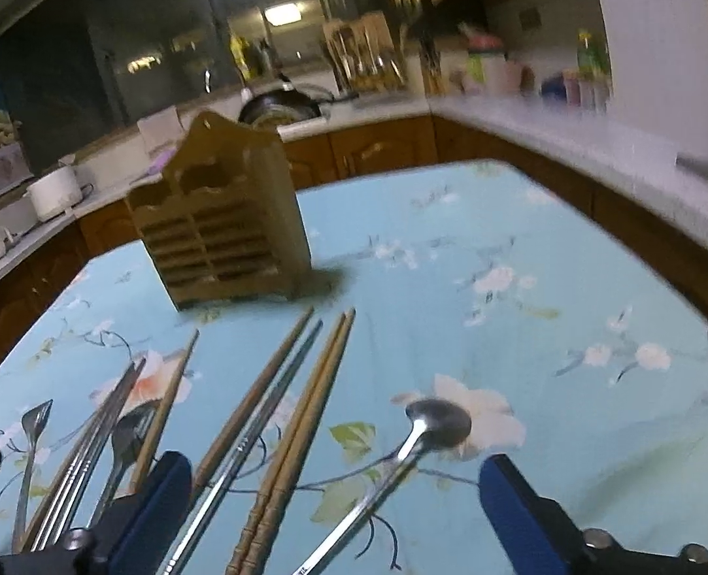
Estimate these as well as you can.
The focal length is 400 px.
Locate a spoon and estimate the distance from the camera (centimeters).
[365, 495], 17 centimeters
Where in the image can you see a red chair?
I don't see the red chair anywhere in the frame.
